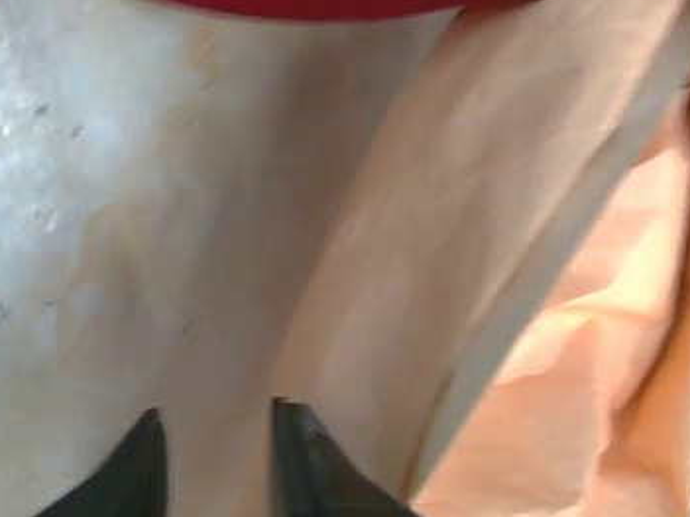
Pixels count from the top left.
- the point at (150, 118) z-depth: 0.18m
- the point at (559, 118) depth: 0.16m
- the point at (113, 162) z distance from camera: 0.18m
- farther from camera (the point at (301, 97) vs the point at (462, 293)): the point at (301, 97)
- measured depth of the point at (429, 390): 0.15m
